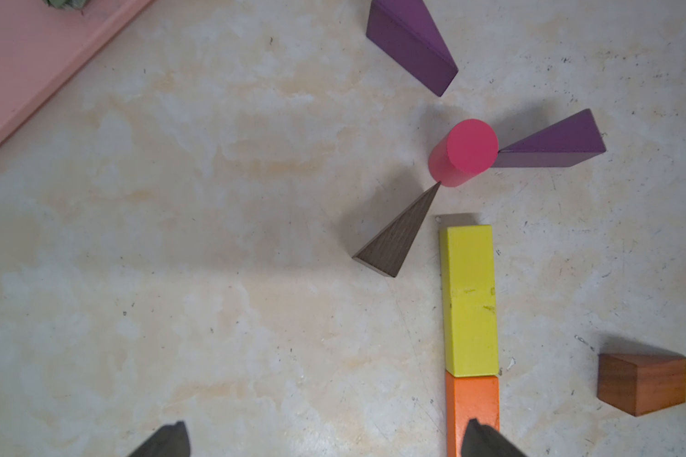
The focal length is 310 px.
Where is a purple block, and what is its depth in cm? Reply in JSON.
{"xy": [402, 29], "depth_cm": 18.0}
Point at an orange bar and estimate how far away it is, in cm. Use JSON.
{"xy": [472, 394], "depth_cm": 19.2}
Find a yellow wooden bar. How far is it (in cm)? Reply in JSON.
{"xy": [466, 242], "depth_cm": 19.1}
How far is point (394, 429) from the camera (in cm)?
20.5
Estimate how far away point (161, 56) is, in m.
0.206
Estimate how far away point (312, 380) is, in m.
0.206
